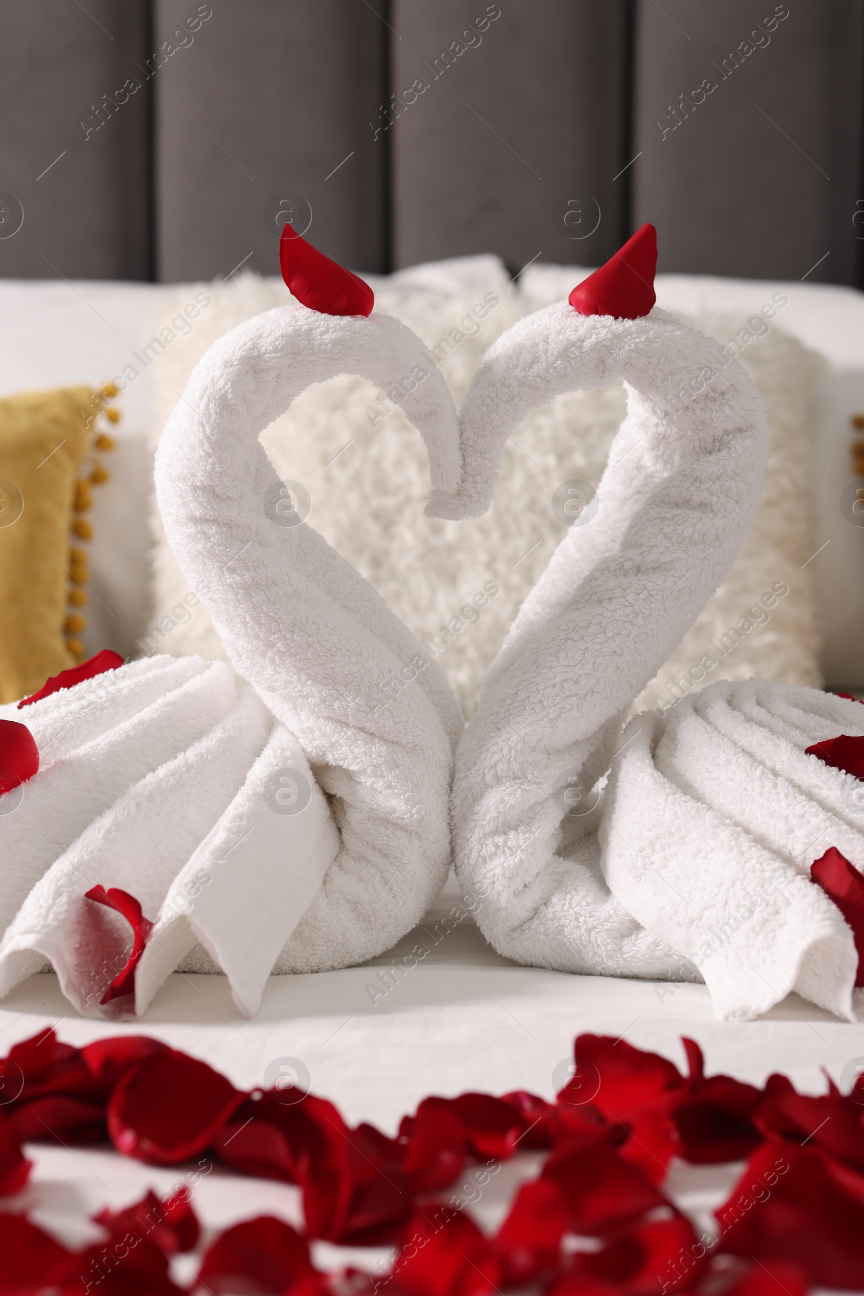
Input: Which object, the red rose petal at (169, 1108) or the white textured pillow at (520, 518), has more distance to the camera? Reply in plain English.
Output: Given the red rose petal at (169, 1108) and the white textured pillow at (520, 518), the farther one from the lens is the white textured pillow.
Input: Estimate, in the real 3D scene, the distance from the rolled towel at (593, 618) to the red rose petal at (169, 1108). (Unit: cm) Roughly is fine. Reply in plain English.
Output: The straight-line distance between the rolled towel at (593, 618) and the red rose petal at (169, 1108) is 33 cm.
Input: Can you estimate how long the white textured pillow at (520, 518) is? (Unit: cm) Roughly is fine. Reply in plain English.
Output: The actual length of the white textured pillow at (520, 518) is close to 45 cm.
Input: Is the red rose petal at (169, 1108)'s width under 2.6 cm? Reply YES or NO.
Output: NO
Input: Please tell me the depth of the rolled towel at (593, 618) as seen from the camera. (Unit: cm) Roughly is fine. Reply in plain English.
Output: The rolled towel at (593, 618) sits 74 cm from the camera.
